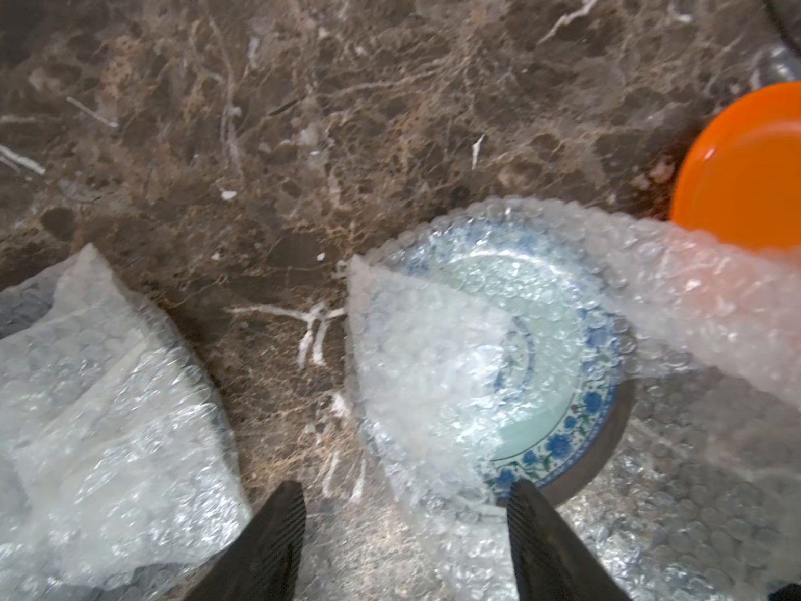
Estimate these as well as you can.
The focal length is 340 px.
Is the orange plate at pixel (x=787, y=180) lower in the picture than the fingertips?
Nope.

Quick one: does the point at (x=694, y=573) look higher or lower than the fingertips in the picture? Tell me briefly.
In the picture, the point at (x=694, y=573) appears lower than the fingertips.

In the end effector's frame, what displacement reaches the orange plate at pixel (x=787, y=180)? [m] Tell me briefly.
Looks like 0.224 meters right, 0.059 meters up and 0.147 meters forward.

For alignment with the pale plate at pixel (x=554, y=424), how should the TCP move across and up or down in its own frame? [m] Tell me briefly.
The gripper should go 0.084 meters right and 0.053 meters down.

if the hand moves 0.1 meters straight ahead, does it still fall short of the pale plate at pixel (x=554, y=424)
nope

